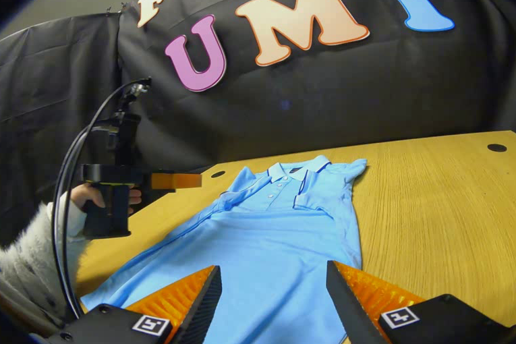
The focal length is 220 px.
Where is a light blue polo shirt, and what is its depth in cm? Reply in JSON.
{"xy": [275, 227], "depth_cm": 33.6}
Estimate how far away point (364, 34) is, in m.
0.43
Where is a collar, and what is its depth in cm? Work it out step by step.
Position in the image: (314, 164)
Endpoints: (268, 175), (325, 165)
Size in the image = √((325 − 268)² + (175 − 165)²) = 58 px
Real size ≈ 14.7 cm
Distance from the camera = focal length × real size ÷ size in the image = 220 × 14.7 ÷ 58 = 55.8 cm
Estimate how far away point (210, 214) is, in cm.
42.8
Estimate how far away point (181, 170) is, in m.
0.93
